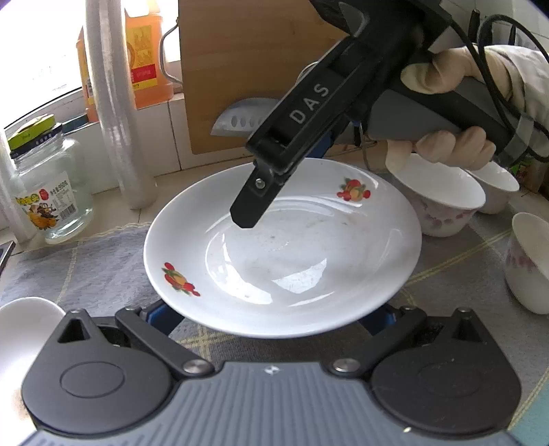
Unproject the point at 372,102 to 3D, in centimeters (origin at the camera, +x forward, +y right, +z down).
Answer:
(13.5, 6.2, -7.9)

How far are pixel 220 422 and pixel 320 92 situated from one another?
115mm

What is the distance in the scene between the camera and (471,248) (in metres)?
0.21

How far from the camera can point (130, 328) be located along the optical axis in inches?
3.00

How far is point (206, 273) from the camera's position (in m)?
0.16

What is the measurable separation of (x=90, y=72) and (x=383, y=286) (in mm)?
333

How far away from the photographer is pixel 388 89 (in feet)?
0.41

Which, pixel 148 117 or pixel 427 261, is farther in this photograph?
pixel 148 117

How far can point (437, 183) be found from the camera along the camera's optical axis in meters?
0.26

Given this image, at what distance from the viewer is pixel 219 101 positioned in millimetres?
258

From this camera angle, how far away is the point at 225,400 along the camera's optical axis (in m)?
0.05

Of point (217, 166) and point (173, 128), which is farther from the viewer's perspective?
point (217, 166)

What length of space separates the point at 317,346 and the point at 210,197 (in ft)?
0.47

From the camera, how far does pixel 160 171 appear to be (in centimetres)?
36.2

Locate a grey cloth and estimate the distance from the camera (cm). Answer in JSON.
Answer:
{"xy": [85, 261], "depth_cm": 21.8}

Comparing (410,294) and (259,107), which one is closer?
(410,294)

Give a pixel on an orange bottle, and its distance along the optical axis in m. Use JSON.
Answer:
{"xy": [144, 65], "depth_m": 0.265}

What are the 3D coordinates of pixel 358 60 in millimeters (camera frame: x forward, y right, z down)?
(92, 39, -76)

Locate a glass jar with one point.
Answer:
(48, 196)

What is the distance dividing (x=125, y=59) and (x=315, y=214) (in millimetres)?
262
